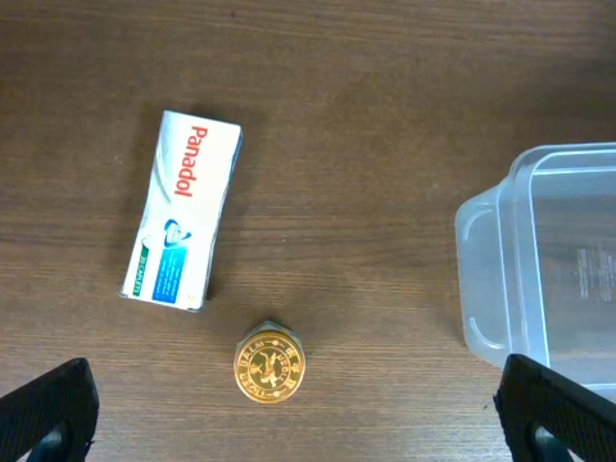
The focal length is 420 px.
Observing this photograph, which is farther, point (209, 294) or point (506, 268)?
point (209, 294)

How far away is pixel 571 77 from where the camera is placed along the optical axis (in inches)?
12.85

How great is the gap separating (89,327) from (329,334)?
0.161m

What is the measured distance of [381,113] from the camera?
0.310 meters

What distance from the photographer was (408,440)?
0.282 metres

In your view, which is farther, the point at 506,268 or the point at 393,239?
the point at 393,239

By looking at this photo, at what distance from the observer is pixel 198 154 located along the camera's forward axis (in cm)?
26.5

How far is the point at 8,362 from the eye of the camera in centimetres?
26.7

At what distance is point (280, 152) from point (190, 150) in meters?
0.066

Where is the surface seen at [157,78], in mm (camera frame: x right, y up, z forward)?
(-109, 110, 300)

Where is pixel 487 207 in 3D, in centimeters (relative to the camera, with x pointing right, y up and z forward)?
(11.5, 1.5, 26.8)

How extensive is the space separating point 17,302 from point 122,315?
0.070 metres

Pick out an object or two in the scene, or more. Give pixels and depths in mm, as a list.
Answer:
- white Panadol box (181, 209): 257 mm
- gold-lidded jar (270, 366): 229 mm

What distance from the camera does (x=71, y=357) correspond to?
0.889 ft

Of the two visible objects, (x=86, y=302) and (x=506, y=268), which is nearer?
(x=506, y=268)

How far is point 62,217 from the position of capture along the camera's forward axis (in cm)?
28.2

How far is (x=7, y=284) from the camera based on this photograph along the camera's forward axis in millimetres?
273

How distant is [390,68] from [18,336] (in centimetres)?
32.2
